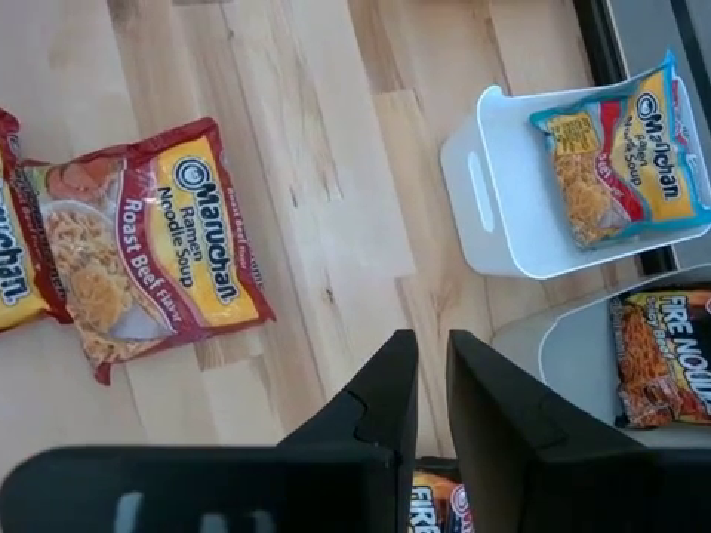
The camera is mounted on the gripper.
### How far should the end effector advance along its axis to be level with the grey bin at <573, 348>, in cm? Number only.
27.5

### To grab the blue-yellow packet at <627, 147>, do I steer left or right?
right

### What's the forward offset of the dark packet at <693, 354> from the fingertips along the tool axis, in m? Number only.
0.229

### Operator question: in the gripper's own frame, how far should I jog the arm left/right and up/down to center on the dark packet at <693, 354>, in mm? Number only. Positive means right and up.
(229, -138)

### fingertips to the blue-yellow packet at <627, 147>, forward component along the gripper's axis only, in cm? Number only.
29.6

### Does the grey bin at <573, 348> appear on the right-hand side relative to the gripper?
Yes.

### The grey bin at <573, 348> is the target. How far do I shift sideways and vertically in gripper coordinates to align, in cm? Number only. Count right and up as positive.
(15.3, -15.8)

